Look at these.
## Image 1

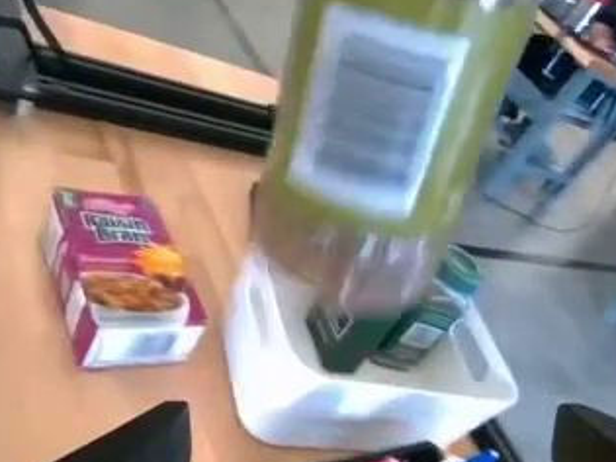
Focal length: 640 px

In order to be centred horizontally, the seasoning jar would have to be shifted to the left.
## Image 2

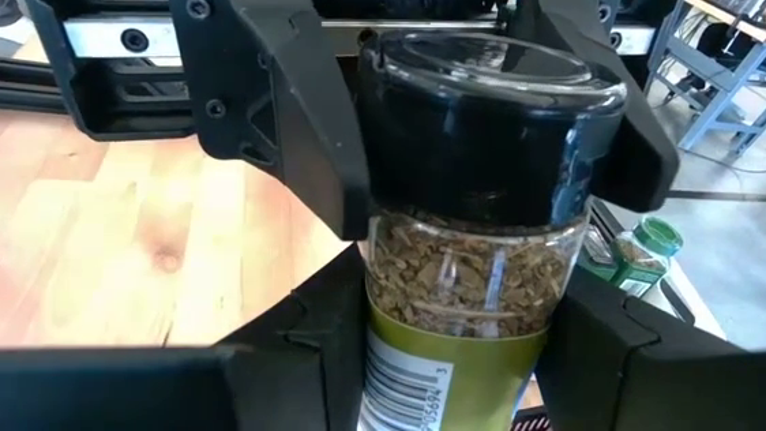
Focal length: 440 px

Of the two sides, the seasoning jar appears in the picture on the right.
